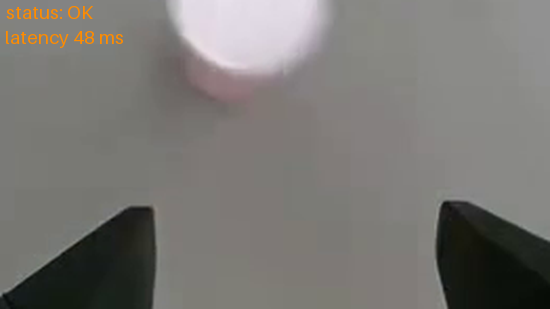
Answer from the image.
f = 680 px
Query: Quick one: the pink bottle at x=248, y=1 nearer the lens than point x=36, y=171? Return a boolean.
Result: True
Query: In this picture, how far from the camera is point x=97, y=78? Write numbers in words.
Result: Seventeen centimetres.
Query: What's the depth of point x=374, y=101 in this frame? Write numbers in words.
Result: Eighteen centimetres.
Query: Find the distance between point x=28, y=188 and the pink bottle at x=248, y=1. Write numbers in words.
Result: Nine centimetres.
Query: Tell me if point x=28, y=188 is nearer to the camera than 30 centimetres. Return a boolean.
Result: True
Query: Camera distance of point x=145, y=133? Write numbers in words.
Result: Seventeen centimetres.
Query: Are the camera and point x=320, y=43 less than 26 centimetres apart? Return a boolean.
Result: True
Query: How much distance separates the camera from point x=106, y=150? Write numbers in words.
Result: Seventeen centimetres.
